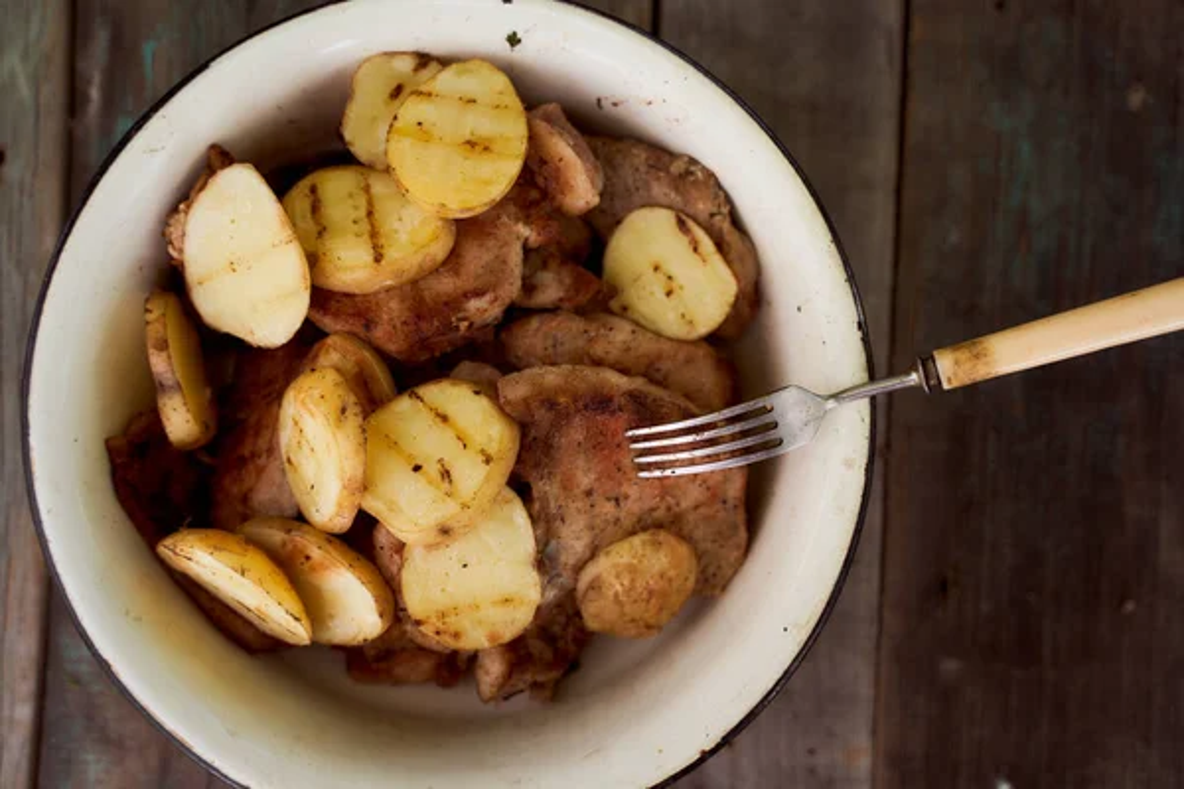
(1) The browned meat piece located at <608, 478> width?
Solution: about 8.4 cm
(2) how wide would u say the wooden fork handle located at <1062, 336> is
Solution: about 1.4 cm
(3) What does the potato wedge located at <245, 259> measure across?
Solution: about 3.9 cm
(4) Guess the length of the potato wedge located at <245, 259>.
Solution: about 6.2 cm
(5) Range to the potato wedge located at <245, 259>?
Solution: about 56.9 cm
